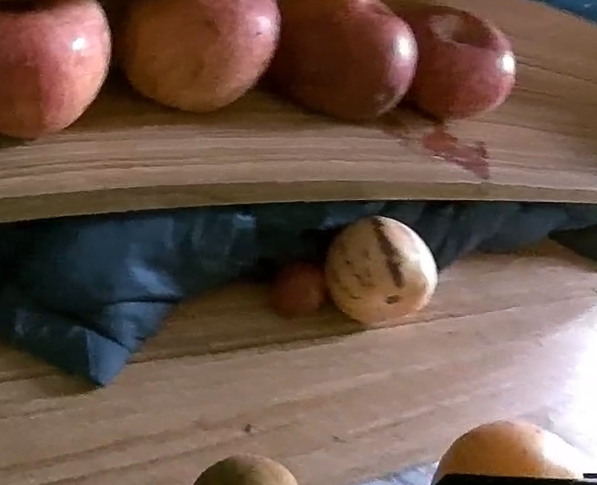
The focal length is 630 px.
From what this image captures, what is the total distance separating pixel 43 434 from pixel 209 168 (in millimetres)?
118

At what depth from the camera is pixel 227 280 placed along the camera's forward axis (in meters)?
0.28

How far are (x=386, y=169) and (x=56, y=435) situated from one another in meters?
0.18

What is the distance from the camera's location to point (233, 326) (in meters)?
0.27

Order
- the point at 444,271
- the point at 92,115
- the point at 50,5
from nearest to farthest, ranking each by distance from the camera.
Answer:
the point at 50,5 < the point at 92,115 < the point at 444,271

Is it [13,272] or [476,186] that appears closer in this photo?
[13,272]

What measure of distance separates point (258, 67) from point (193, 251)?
81 mm

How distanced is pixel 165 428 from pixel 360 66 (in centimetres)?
17.4

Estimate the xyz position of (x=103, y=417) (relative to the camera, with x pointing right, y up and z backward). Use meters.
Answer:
(-0.073, -0.064, -0.218)

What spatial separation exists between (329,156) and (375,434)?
12.0 centimetres

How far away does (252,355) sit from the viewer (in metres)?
0.26

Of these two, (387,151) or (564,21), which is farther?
(564,21)

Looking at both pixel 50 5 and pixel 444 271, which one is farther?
pixel 444 271

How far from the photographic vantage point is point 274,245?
0.28 metres

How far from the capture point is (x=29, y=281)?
0.22 m

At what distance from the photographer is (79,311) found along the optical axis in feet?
0.75

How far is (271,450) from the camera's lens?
0.753ft

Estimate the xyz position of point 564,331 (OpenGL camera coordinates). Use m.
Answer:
(0.159, -0.047, -0.347)

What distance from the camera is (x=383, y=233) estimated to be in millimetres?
273

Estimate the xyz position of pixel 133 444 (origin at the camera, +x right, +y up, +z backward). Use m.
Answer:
(-0.060, -0.073, -0.214)

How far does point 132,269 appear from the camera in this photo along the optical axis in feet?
0.78

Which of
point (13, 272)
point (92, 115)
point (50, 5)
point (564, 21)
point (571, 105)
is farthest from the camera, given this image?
point (571, 105)

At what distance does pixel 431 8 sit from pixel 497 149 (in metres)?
0.09
